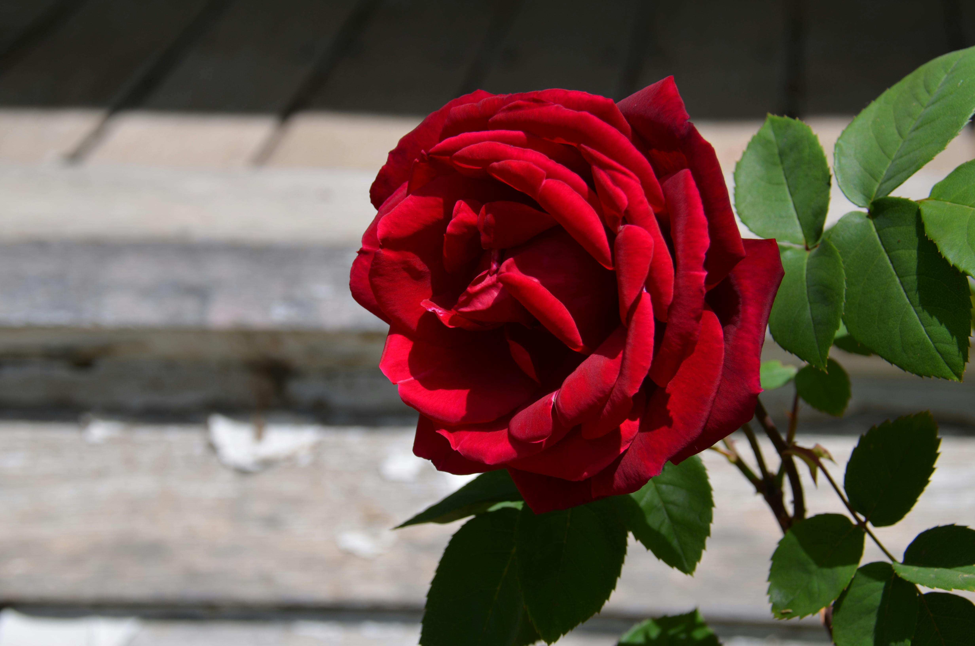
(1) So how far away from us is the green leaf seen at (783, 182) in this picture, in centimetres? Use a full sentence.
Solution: The green leaf seen at (783, 182) has a depth from the camera of 30.0cm.
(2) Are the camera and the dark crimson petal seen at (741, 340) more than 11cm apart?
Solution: yes
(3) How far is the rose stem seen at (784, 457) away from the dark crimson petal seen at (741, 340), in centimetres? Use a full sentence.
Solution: As the crow flies, the rose stem seen at (784, 457) to the dark crimson petal seen at (741, 340) is 7.7cm.
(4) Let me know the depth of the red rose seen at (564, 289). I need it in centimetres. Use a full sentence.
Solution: The red rose seen at (564, 289) is at a depth of 24.7cm.
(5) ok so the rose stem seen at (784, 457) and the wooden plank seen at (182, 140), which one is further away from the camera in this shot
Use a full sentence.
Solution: Comparing the wooden plank seen at (182, 140) and the rose stem seen at (784, 457), the more distant object is the wooden plank.
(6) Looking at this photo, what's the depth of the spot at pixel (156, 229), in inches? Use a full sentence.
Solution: In camera coordinates, the spot at pixel (156, 229) has a depth of 26.2in.
